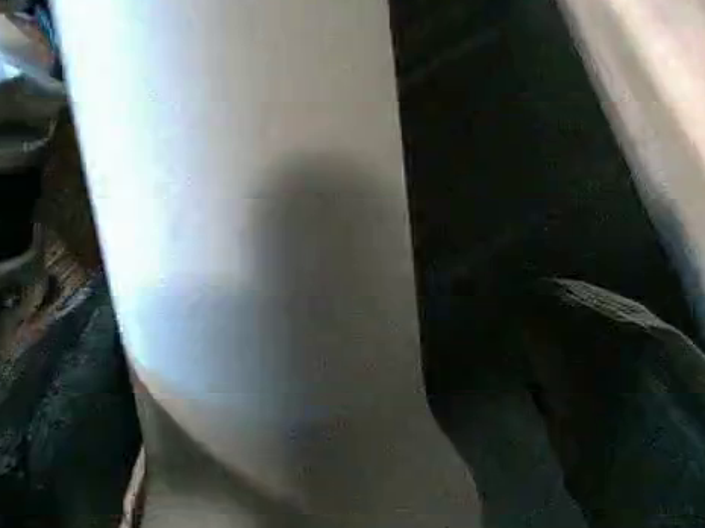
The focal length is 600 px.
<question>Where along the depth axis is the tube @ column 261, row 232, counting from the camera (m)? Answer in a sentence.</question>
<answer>Its depth is about 0.065 m.</answer>
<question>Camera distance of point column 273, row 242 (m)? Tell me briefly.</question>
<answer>About 0.065 m from the camera.</answer>
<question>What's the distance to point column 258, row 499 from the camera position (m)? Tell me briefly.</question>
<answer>Roughly 0.074 m from the viewpoint.</answer>
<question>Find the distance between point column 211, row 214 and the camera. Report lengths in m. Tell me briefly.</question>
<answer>Around 0.064 m.</answer>
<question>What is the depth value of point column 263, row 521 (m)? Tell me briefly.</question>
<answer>Depth: 0.074 m.</answer>
